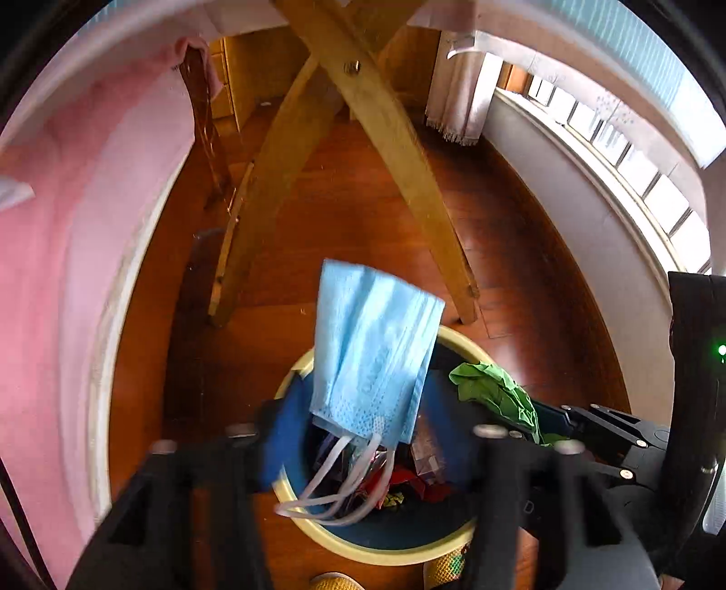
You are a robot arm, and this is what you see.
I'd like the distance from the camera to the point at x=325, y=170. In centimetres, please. That's 79.3 centimetres.
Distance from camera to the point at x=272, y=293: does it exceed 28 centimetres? yes
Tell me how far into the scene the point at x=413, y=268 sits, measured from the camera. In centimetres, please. Somewhere near 62.6 centimetres.
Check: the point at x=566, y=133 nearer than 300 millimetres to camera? no
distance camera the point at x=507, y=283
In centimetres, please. I'd say 63.3 centimetres.
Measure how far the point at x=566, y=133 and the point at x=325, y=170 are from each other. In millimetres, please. My estimate is 749 millimetres.
